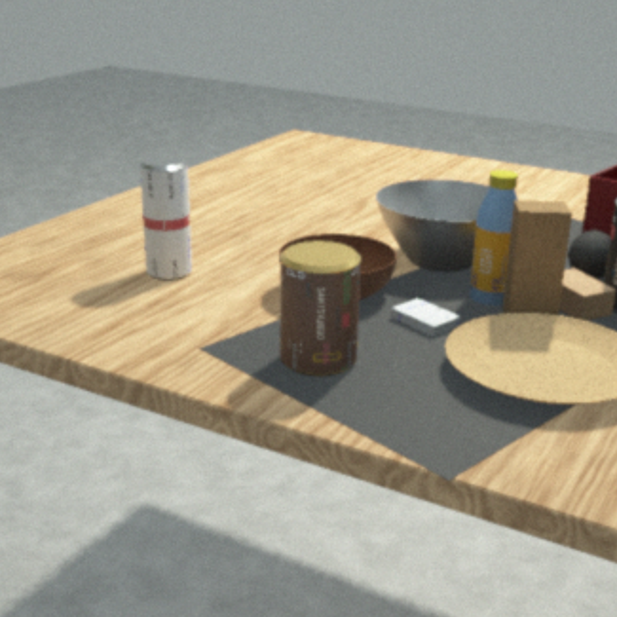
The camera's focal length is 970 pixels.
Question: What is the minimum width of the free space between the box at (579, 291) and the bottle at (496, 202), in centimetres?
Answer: 3.1

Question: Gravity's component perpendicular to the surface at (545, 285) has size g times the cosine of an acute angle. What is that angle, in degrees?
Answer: 90

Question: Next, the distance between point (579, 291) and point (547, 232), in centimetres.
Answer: 8.8

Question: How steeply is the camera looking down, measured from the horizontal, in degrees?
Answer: 23

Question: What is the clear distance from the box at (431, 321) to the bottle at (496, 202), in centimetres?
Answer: 6.7

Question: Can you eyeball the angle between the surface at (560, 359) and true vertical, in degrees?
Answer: 90

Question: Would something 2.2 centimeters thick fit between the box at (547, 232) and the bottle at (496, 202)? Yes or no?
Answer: no

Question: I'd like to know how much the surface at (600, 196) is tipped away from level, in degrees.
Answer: 90

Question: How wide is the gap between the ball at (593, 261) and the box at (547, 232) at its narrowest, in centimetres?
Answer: 9.3

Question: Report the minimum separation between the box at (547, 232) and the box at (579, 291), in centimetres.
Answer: 0.9

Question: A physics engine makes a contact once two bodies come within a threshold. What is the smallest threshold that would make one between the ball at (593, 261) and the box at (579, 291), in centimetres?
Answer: 3.2

